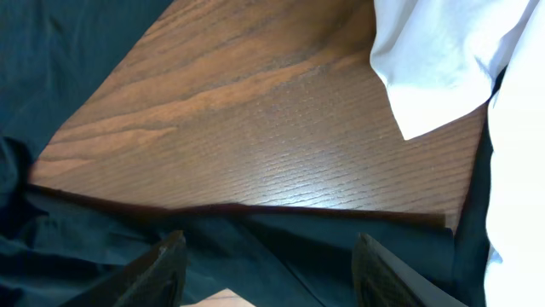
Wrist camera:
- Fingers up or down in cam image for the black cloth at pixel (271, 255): down
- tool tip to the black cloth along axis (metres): 0.097
